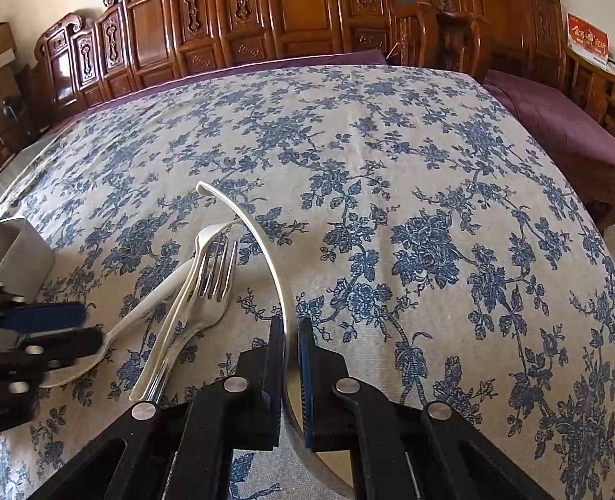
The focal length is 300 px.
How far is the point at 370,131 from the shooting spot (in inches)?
11.52

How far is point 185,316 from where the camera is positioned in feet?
0.536

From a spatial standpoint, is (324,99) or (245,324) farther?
(324,99)

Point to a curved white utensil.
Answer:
[263, 247]

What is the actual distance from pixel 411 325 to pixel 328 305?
0.160 ft

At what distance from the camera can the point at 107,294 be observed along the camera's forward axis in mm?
186

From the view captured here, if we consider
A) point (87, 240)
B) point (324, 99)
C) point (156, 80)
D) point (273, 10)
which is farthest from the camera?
point (156, 80)

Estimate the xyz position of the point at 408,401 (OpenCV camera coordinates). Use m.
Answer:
(0.051, 0.074, 0.127)

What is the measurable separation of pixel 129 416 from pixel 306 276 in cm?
13.5

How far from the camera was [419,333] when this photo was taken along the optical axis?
15.0 centimetres

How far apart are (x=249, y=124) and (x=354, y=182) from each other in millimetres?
175

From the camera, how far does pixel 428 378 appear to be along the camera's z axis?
0.435ft

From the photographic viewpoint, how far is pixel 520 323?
14.2 cm

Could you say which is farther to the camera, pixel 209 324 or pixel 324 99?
pixel 324 99

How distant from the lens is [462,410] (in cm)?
11.9

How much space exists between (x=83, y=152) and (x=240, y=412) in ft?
1.790

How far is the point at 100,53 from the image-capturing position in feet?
3.220

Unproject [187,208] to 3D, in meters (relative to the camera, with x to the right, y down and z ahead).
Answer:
(-0.103, -0.036, 0.239)
